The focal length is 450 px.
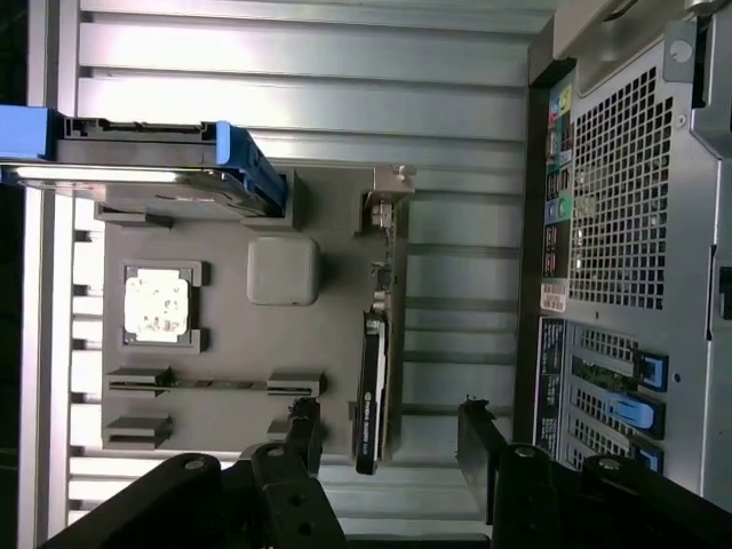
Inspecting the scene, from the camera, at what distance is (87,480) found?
0.335 metres

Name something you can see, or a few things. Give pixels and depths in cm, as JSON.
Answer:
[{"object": "gpu", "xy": [373, 395], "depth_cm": 25.2}]

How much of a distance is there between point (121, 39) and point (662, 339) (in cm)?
39.2

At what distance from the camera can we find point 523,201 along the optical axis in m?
0.318

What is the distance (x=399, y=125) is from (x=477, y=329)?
162 millimetres

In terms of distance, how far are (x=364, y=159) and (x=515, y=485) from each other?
27.6 centimetres

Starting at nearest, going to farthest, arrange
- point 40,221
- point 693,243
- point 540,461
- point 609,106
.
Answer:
point 540,461
point 693,243
point 609,106
point 40,221

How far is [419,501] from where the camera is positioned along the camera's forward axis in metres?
0.336

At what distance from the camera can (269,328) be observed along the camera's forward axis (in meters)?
0.325

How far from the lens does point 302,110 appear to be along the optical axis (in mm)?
329

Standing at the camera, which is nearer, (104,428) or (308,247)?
(308,247)

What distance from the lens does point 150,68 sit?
32.8 cm

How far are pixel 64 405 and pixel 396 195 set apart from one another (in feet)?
0.972

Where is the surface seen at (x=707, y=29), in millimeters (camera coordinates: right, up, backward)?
(138, 101, -180)

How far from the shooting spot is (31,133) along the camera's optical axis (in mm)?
169

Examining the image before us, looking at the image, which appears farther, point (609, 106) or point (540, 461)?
point (609, 106)

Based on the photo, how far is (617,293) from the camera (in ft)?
0.745

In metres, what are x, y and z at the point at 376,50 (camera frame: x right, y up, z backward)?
(0.009, 0.168, -0.329)
